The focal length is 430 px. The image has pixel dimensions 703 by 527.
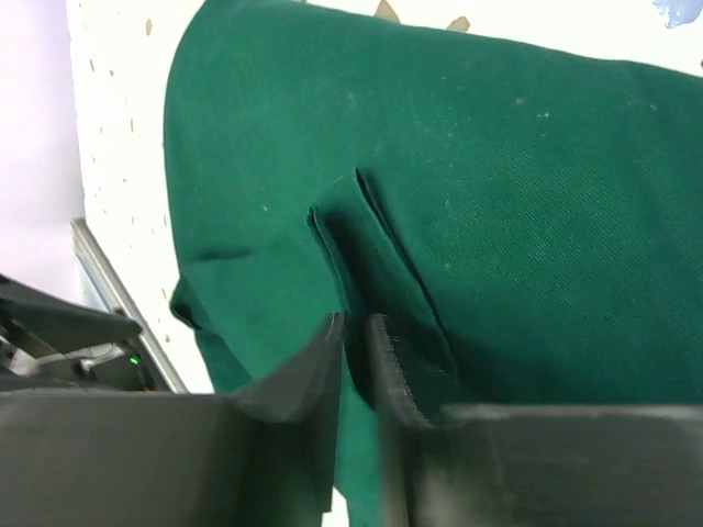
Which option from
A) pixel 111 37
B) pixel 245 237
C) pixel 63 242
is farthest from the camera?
pixel 63 242

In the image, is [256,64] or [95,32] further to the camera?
[95,32]

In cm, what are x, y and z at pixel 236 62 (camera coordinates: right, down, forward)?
(-5.3, -9.0, 18.6)

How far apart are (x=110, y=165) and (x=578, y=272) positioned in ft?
1.82

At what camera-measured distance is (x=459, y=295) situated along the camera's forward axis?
133 mm

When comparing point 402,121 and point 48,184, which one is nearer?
point 402,121

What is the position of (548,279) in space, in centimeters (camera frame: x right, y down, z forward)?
(5.2, 0.2, 11.8)

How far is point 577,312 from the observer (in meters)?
0.12

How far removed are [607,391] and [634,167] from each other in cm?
5.9

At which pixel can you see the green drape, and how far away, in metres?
(528, 198), 0.119 metres

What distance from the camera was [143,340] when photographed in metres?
0.58

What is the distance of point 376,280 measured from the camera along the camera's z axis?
15.3cm

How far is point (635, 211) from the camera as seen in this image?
106 millimetres

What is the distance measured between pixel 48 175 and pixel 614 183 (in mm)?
757

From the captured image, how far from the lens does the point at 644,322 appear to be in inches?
4.22

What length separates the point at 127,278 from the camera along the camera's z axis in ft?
1.91

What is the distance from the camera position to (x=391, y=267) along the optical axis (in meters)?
0.15

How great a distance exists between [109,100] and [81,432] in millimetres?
539
